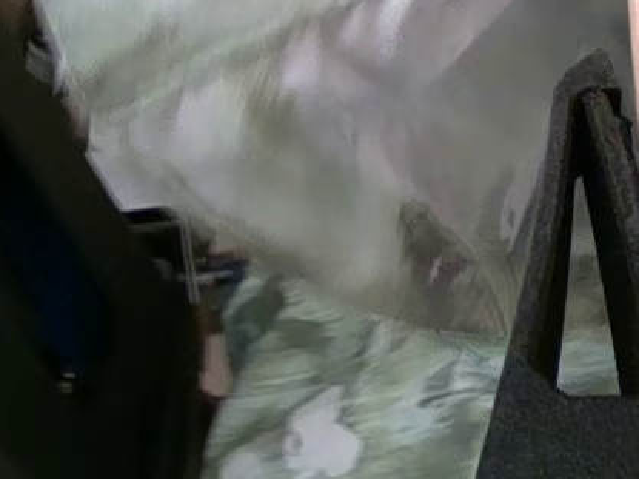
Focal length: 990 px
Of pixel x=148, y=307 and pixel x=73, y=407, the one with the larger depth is pixel x=148, y=307.
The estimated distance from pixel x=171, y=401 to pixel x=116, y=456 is 3 in.
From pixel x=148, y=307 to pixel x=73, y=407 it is 4 in.
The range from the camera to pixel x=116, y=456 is 19 in.
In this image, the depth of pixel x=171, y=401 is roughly 22 in.
